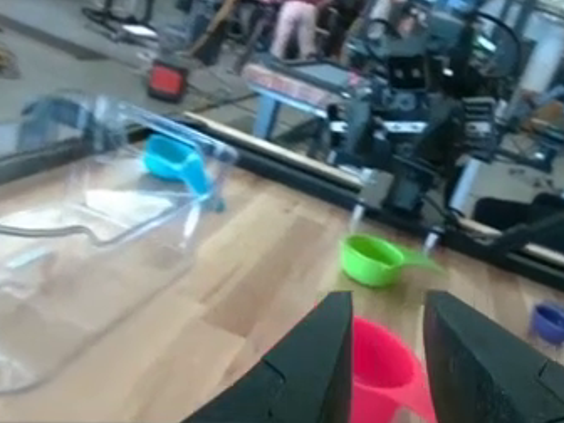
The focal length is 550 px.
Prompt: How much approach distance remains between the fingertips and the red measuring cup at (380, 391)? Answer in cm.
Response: 17.4

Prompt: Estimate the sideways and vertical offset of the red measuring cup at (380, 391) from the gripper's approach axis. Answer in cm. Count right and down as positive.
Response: 1.0, 15.0

